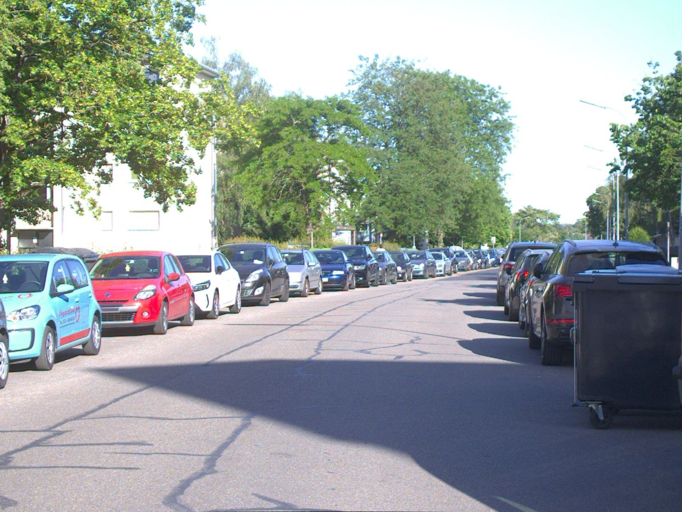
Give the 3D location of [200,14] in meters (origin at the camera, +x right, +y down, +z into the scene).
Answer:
(-4.53, -7.76, 47.15)

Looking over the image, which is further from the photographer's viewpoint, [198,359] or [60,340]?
[198,359]

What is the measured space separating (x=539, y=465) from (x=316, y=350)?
11026 millimetres

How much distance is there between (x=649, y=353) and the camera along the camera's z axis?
12.0 m

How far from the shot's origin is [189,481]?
959 centimetres

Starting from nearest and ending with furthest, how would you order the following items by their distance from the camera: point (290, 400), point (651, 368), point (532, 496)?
point (532, 496) < point (651, 368) < point (290, 400)

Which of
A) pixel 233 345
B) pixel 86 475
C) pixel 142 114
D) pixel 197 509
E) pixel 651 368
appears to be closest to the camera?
pixel 197 509

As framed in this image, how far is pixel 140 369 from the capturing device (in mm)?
18785

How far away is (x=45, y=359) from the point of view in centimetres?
1804

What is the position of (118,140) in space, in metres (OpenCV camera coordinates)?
(-6.90, -3.55, 45.10)

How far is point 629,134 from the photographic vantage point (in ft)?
149

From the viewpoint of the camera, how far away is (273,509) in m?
8.42

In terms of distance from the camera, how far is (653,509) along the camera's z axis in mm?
8733

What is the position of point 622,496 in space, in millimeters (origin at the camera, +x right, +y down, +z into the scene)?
(1767, 1500, 9225)

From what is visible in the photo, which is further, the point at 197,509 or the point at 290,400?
the point at 290,400

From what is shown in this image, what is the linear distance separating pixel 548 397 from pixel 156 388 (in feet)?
14.1

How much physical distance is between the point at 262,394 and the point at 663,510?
7.04 meters

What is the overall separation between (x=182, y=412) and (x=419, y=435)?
8.85 feet

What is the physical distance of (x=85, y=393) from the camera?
15.7m

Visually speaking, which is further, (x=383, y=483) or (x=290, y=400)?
(x=290, y=400)

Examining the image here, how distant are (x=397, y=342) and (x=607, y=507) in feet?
47.5

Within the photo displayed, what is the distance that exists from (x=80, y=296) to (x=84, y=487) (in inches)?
388

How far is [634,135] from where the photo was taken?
4532 centimetres
